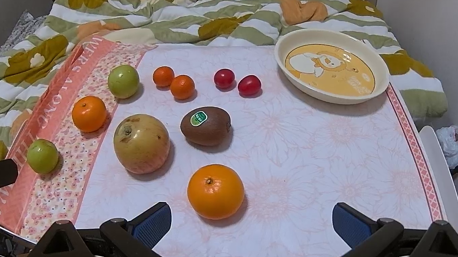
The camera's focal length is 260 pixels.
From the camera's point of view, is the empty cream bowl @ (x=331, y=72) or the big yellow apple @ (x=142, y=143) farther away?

The empty cream bowl

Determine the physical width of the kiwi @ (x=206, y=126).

Around 6.1 cm

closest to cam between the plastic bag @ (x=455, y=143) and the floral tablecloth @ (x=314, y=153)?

The floral tablecloth

